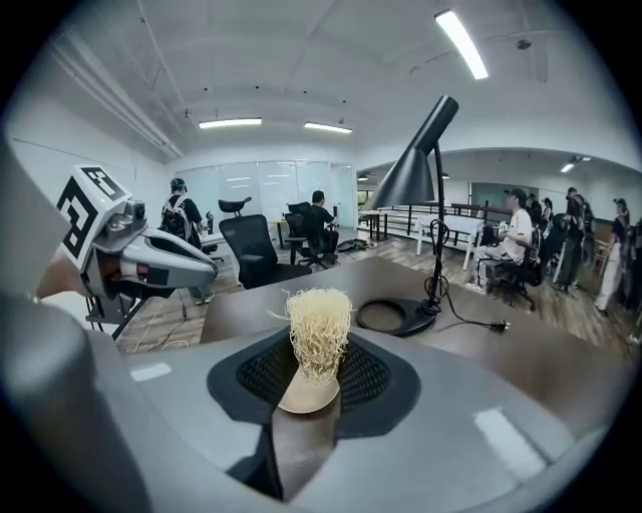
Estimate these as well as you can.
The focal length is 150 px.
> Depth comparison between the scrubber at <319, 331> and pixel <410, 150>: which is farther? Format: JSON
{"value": "pixel <410, 150>"}
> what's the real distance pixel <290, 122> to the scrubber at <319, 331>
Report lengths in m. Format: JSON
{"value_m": 4.62}
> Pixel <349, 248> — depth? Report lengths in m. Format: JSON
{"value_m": 3.14}
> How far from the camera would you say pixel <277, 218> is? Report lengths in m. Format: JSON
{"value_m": 3.93}
